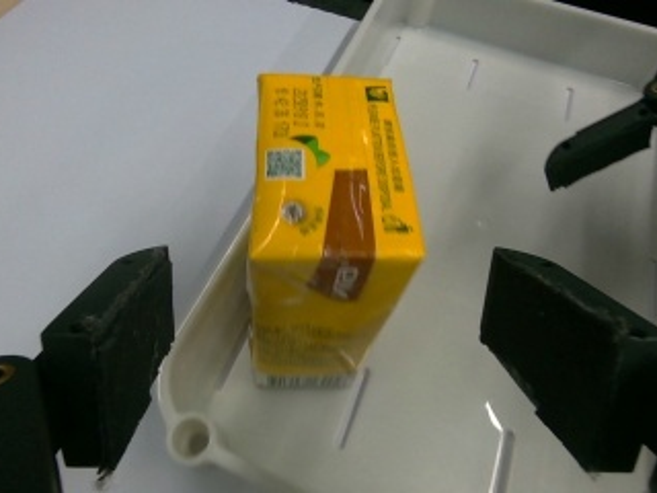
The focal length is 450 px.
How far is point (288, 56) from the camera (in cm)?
30.0
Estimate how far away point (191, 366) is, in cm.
17.5
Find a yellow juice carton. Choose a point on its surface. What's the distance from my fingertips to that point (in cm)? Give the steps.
Where the fingertips would meet: at (327, 276), depth ~ 11.4 cm
Yellow juice carton: at (335, 253), depth ~ 10.6 cm
Ahead = object depth - fingertip depth = 10.6 - 11.4 = -0.8 cm
Right of the fingertips ~ 0.1 cm
Down from the fingertips ~ -0.6 cm
Distance = sqrt(ahead**2 + right**2 + down**2) = sqrt((-0.8)**2 + 0.1**2 + (-0.6)**2) = 1.0 cm
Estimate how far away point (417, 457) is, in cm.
18.0
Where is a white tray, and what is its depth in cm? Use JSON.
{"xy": [512, 70], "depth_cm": 29.9}
